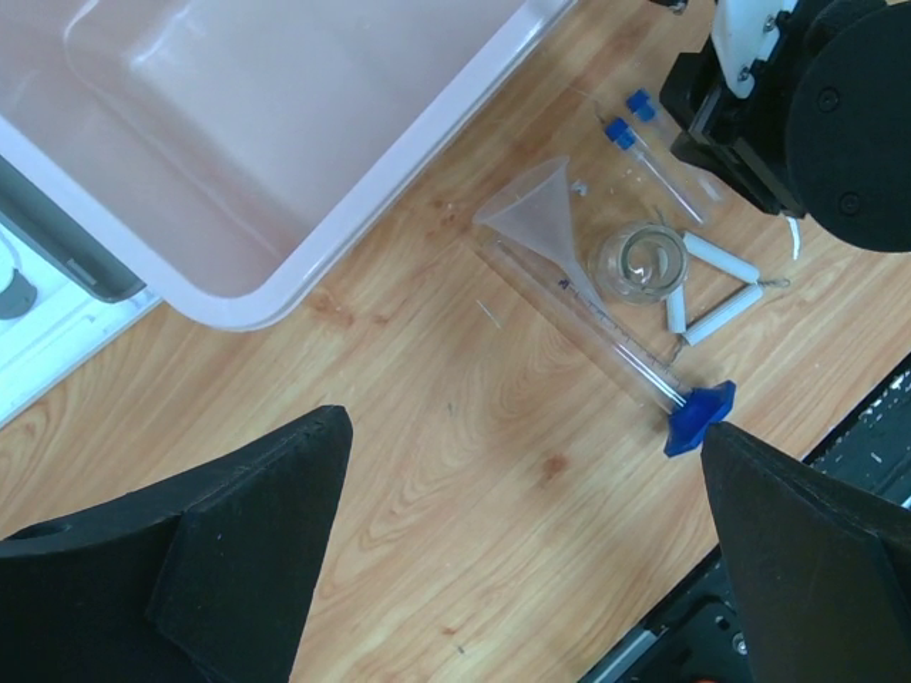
The funnel appears at a camera distance of 0.328m.
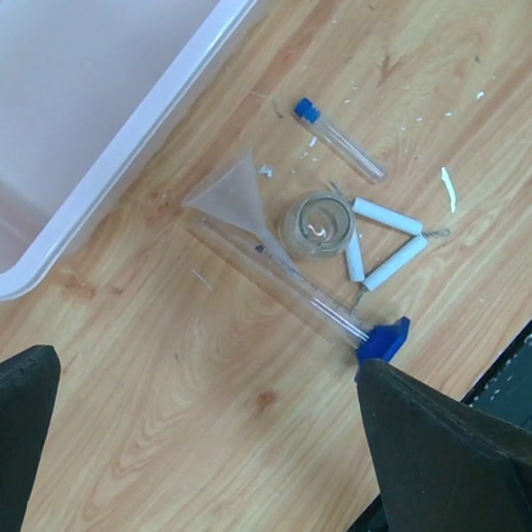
The funnel near <229, 200> appears at a camera distance of 0.361m.
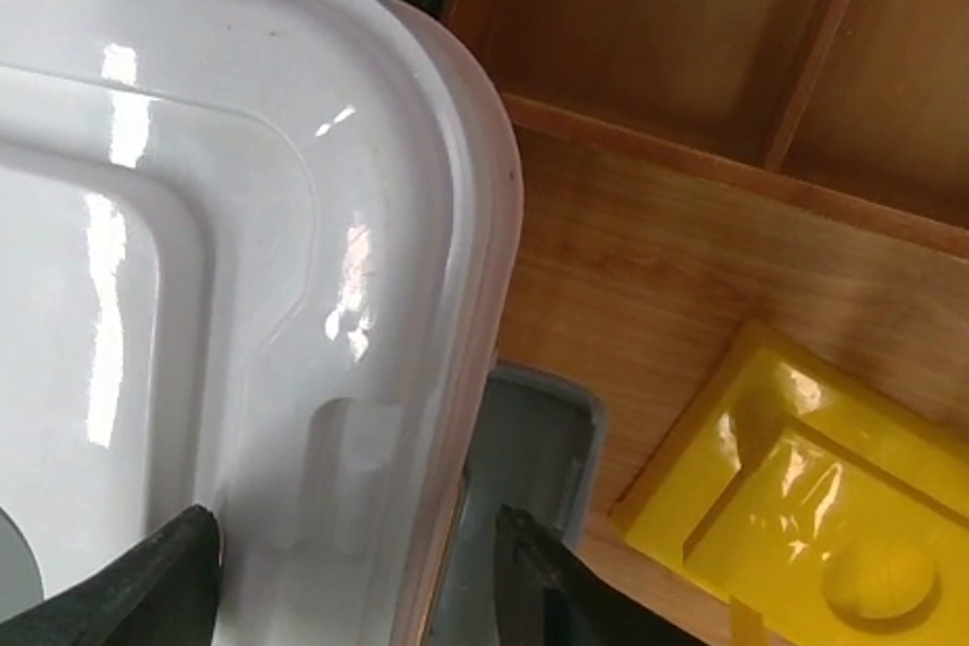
The lid near <15, 203> appears at a camera distance of 0.137m.
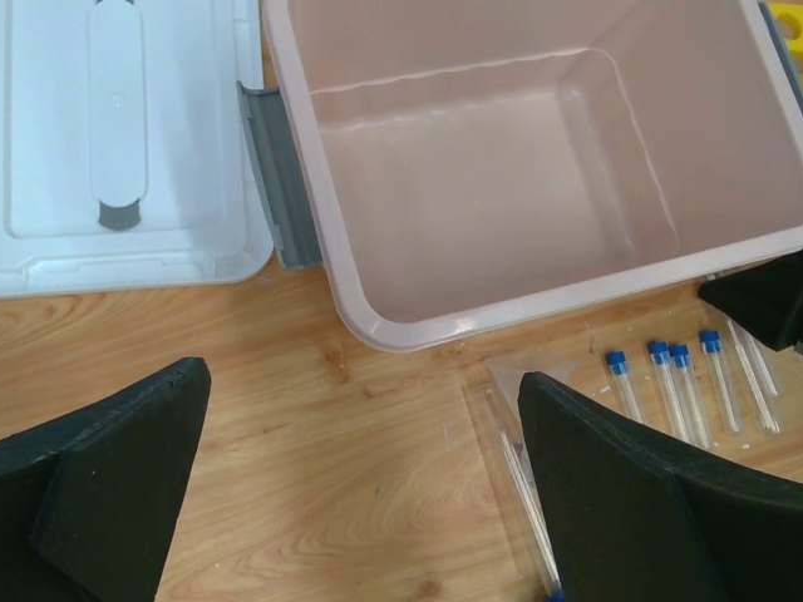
The white lid appears at a camera distance of 0.402m.
